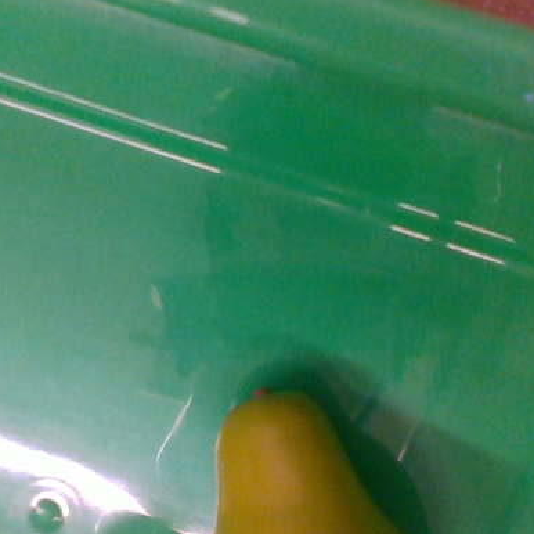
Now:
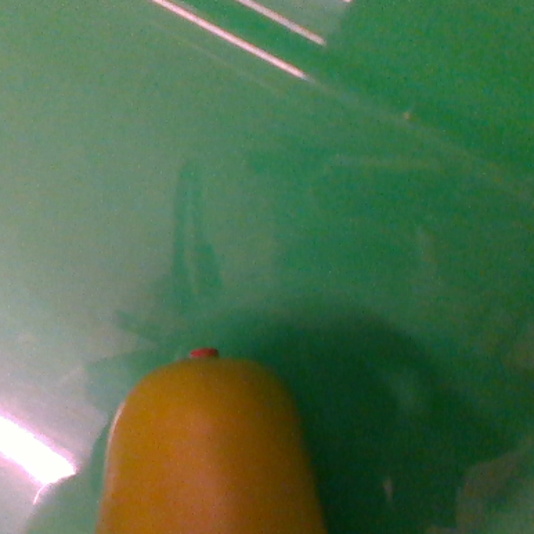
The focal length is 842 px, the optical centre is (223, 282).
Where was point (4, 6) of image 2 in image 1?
[88, 180]
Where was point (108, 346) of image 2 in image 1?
[193, 389]
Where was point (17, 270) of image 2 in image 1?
[123, 349]
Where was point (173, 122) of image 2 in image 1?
[211, 236]
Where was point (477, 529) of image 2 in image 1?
[457, 465]
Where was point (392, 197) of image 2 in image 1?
[361, 260]
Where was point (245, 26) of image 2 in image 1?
[247, 168]
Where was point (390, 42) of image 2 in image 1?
[342, 163]
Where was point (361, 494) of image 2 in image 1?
[378, 456]
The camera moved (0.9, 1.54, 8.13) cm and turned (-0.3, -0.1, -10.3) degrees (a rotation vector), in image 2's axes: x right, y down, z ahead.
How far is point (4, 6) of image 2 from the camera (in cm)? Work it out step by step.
Match in image 1: (88, 180)
Lens distortion: small
Without the rotation = (88, 180) rotated by (0.3, 0.1, 10.3) degrees = (110, 153)
Parallax in y = 153 - 6 = 147 px
Pixels from centre = 153 - 282 = -129 px
Depth = (focal length * move down - pixels from centre * move ahead) / parallax = (842 * 1.54 - (-129) * 8.13) / 147 = (1296.68 - (-1048.77)) / 147 = 2345.45 / 147 = 16.0 cm
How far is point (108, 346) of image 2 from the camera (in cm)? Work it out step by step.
Match in image 1: (193, 389)
Lens distortion: small
Without the rotation = (193, 389) rotated by (0.3, 0.1, 10.3) degrees = (176, 378)
Parallax in x = 176 - 108 = 68 px
Pixels from centre = 176 - 223 = -47 px
Depth = (focal length * move right - pixels from centre * move ahead) / parallax = (842 * 0.9 - (-47) * 8.13) / 68 = (757.8 - (-382.11)) / 68 = 1139.91 / 68 = 16.8 cm
